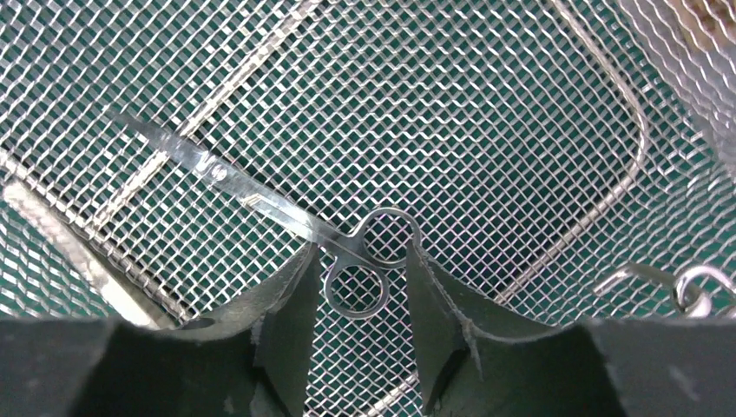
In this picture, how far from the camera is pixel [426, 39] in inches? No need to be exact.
roughly 6 inches
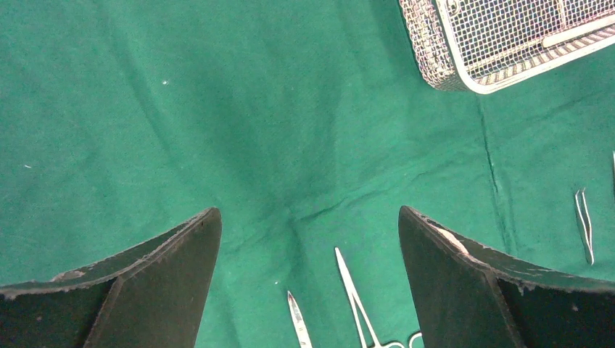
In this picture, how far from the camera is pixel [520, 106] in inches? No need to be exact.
roughly 13 inches
